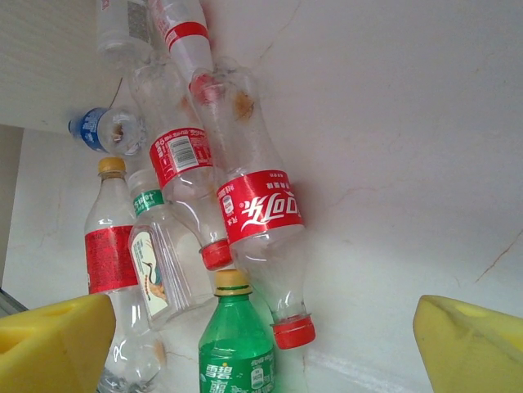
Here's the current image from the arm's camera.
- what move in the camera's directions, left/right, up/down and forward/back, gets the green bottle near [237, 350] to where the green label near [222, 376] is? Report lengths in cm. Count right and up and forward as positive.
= [-1.0, -1.6, -0.6]
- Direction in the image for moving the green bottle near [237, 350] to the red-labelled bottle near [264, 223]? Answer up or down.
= up
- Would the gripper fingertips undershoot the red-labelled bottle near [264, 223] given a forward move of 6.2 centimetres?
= yes
